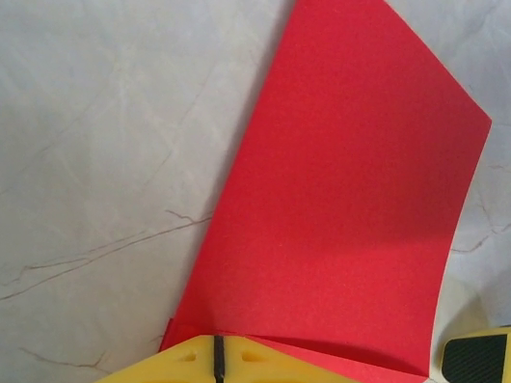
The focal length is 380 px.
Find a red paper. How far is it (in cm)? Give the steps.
Position in the image: (325, 248)
Opposite edges: (299, 347), (385, 3)
Apparent size = sqrt((385 - 299)^2 + (347 - 3)^2) = 355 px
True size ≈ 10.4 cm
Distance from the camera = focal length * true size / apparent size = 380 * 10.4 / 355 = 11.1 cm
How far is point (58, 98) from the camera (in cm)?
7.5
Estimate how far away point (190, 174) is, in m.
0.090
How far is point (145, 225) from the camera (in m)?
0.087
